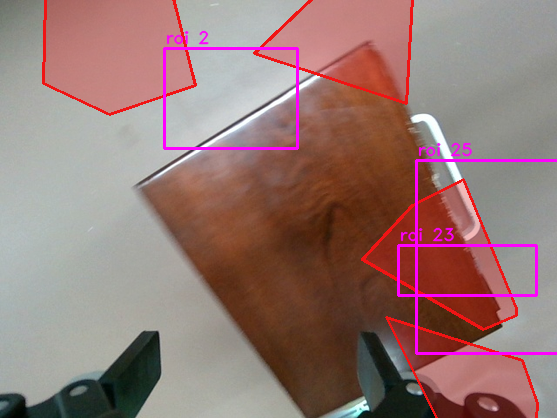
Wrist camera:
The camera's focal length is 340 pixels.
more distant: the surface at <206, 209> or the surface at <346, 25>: the surface at <346, 25>
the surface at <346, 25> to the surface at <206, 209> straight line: 345 mm
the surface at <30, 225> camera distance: 547 mm
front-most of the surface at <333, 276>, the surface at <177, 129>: the surface at <333, 276>
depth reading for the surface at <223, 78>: 495 mm
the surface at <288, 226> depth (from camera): 338 mm
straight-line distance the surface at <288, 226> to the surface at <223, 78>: 278 mm
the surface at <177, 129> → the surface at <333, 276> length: 329 mm
